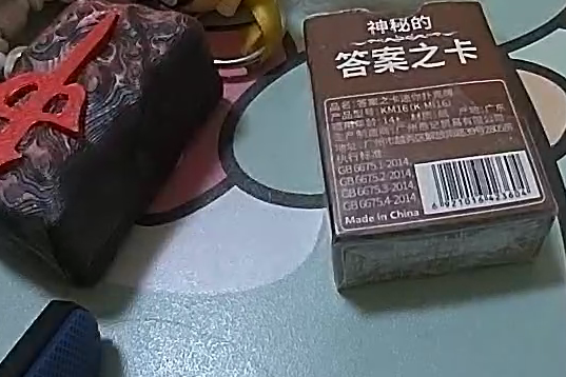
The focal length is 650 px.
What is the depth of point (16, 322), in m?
0.113
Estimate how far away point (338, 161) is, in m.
0.114
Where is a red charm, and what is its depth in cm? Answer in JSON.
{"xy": [31, 100], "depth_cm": 11.2}
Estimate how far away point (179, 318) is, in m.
0.115
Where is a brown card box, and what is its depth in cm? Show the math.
Location: (428, 134)
Edges: (321, 152), (536, 125)
Size in pixels = √((536 − 321)² + (152 − 125)²) = 217 px
Real size ≈ 4.0 cm
Depth = focal length × real size / size in pixels = 650 × 4.0 / 217 = 12.0 cm
